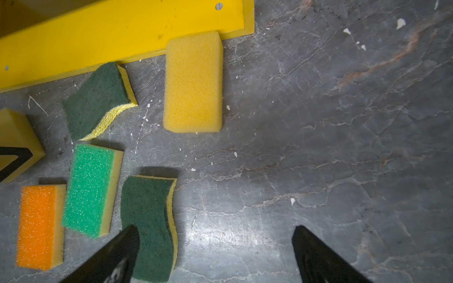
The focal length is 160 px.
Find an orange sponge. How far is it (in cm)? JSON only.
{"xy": [41, 232], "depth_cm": 24.2}
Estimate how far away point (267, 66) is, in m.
0.196
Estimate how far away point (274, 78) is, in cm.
19.3
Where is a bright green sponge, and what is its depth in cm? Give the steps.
Position in the image: (96, 165)
Edge pixels: (67, 187), (115, 195)
Apparent span = √((115 - 67)² + (195 - 187)²) = 49 px
Real span ≈ 7.2 cm
Distance = focal length × real span / apparent span = 160 × 7.2 / 49 = 23.5 cm
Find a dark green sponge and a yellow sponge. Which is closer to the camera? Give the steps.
Dark green sponge: pixel (104, 96), depth ≈ 22.7 cm
Yellow sponge: pixel (192, 110), depth ≈ 18.9 cm
Comparison: 18.9 < 22.7
Closer: yellow sponge
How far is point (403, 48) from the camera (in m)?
0.163
